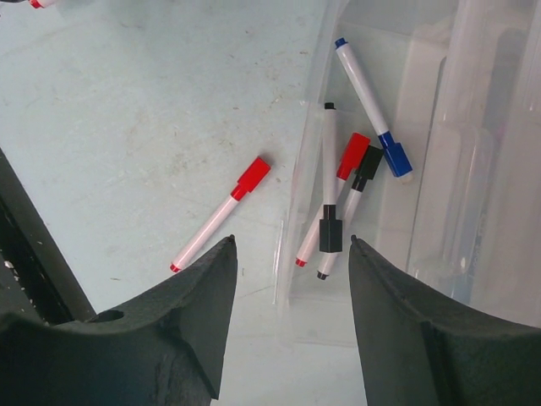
Operator: If this picture were projected onto a translucent screen, which side would the blue marker at pixel (396, 158) be on for someone watching from behind it: right or left?
Robot: left
Operator: Suppose the picture is reflected across a vertical line. Would the red-capped marker at pixel (259, 168) then sit to the right or left of the blue marker at pixel (396, 158)?
Robot: right
